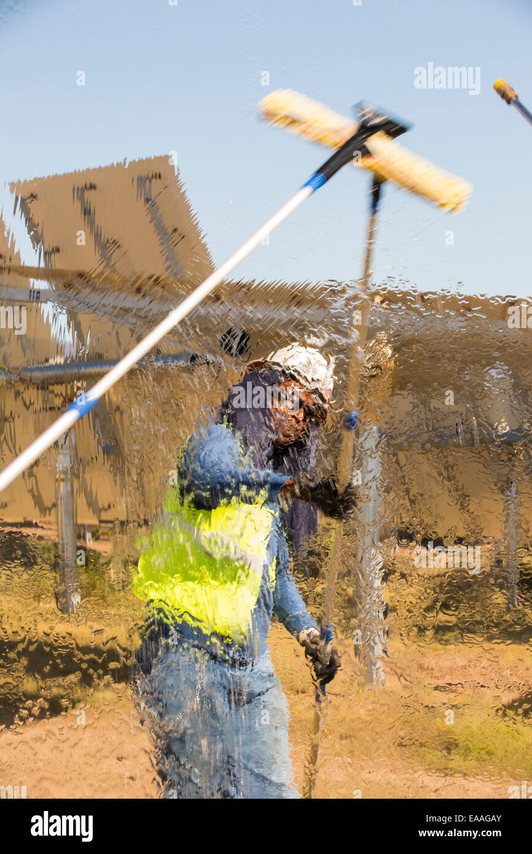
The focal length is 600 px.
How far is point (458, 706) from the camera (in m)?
2.01
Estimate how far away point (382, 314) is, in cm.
200.7
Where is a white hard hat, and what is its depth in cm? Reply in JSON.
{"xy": [306, 367], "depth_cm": 200.4}
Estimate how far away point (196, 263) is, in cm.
205.4
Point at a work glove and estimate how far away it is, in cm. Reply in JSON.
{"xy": [320, 654], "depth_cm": 200.9}
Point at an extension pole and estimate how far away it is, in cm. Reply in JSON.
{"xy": [352, 396], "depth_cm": 202.2}
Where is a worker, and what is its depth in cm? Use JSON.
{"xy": [231, 588], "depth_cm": 174.4}
